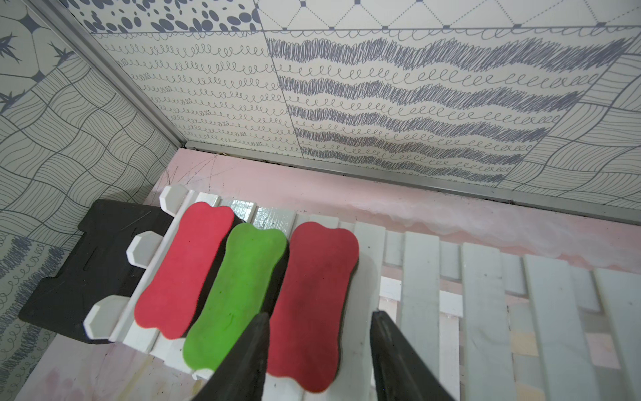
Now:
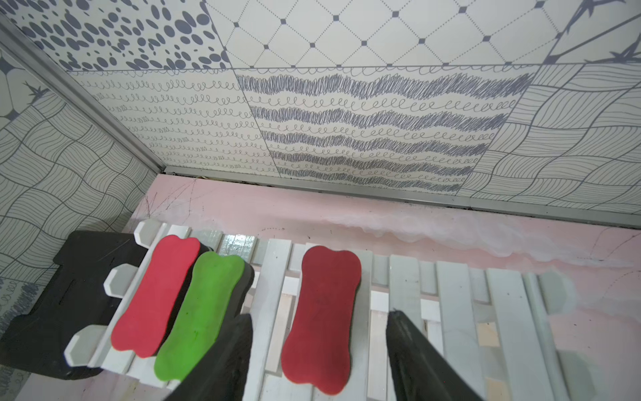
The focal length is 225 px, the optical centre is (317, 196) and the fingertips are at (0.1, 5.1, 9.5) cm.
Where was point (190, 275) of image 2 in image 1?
[223, 248]
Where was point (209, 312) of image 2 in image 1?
[246, 293]
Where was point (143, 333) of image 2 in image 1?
[169, 311]
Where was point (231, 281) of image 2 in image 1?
[271, 259]
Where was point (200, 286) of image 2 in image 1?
[236, 262]
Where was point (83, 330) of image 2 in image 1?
[104, 301]
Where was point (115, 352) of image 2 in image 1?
[137, 329]
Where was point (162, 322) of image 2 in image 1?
[191, 300]
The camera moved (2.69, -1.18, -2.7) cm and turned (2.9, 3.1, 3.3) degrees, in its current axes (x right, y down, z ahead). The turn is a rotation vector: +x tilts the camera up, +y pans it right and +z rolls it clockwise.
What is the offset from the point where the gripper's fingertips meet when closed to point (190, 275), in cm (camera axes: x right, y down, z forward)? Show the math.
Same point in image 1: (223, 248)
Lens distortion: small
Without the rotation = (223, 248) rotated by (-2.9, -3.1, -3.3) degrees = (211, 268)
Shift in x = 211 − 190 = 21 px
Pixels from centre = 211 − 317 = -106 px
Depth = (focal length × move right − pixels from centre × move ahead) ÷ shift = (225 × 2.69 − (-106) × (-2.7)) ÷ 21 = (605.25 − 286.2) ÷ 21 = 319.05 ÷ 21 = 15.2 cm
Right of the camera ≈ -8.6 cm
Down from the camera ≈ 5.0 cm
From the fingertips = (right, down, depth) − fingertips = (-8.6, 5.0, 15.2) − (0.1, 5.1, 9.5) = (-8.7, -0.1, 5.7) cm
Would the fingertips close on that exact spot? no
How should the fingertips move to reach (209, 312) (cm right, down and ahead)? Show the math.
Same point in image 1: (246, 293)
Lens distortion: small
Without the rotation = (246, 293) rotated by (-2.9, -3.1, -3.3) degrees = (237, 313)
Shift in x = 237 − 209 = 28 px
Pixels from centre = 237 − 317 = -80 px
Depth = (focal length × move right − pixels from centre × move ahead) ÷ shift = (225 × 2.69 − (-80) × (-2.7)) ÷ 28 = (605.25 − 216) ÷ 28 = 389.25 ÷ 28 = 13.9 cm
Right of the camera ≈ -6.7 cm
Down from the camera ≈ 6.7 cm
From the fingertips = (right, down, depth) − fingertips = (-6.7, 6.7, 13.9) − (0.1, 5.1, 9.5) = (-6.8, 1.6, 4.4) cm
Would the fingertips close on that exact spot? no
